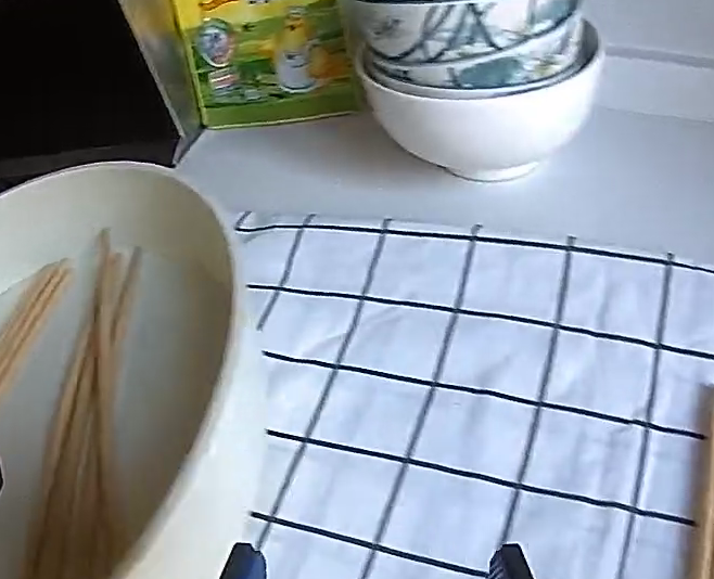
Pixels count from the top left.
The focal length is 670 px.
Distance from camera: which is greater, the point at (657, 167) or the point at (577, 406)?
The point at (657, 167)

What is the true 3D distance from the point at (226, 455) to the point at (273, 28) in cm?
~33.2cm

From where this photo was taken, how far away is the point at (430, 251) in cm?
~32.9cm

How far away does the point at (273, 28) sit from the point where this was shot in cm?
~44.3cm

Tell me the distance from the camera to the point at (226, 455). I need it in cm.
~21.3cm

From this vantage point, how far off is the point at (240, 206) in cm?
~42.3cm

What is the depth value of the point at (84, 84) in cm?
~46.2cm

